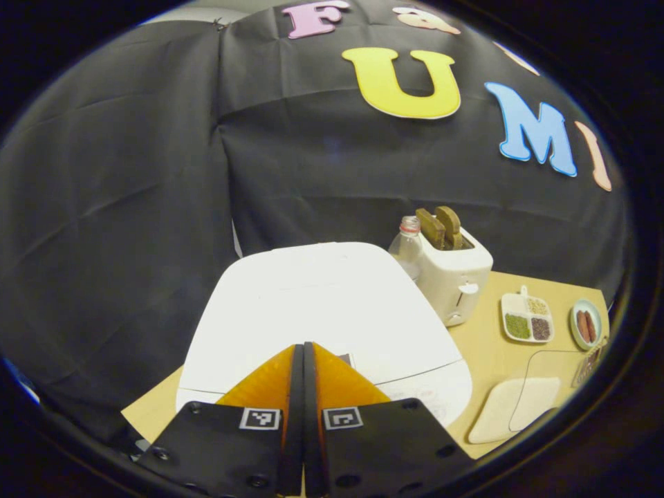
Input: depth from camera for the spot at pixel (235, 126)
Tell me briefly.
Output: About 640mm.
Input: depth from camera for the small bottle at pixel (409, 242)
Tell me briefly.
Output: About 367mm.
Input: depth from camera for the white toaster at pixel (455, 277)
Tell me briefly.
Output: About 331mm.
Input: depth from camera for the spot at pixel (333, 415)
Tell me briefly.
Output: About 64mm.
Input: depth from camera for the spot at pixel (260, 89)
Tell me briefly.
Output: About 543mm.
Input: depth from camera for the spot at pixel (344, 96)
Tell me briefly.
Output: About 512mm.
